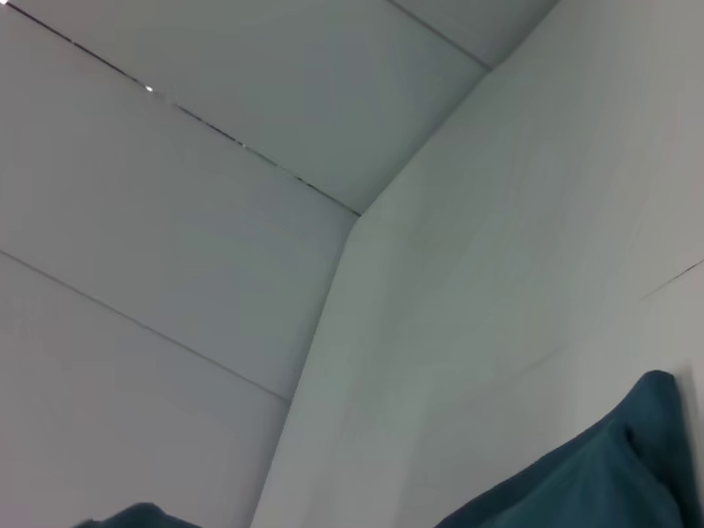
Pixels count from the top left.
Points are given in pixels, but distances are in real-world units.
Measure the point at (x=143, y=263) to the point at (x=66, y=63), straight line. Tell me briefly.
Answer: About 38.0 cm.
Can you tell how far the point at (x=268, y=187) is from the camera? Tell me briefly.
Answer: Roughly 137.1 cm.
Which has the lower depth value, the point at (x=481, y=95) or the point at (x=92, y=75)? Tell me briefly.
Answer: The point at (x=481, y=95) is closer to the camera.
Distance, the point at (x=125, y=480) to the point at (x=667, y=117)? Tell me briefly.
Answer: It's about 75.5 cm.
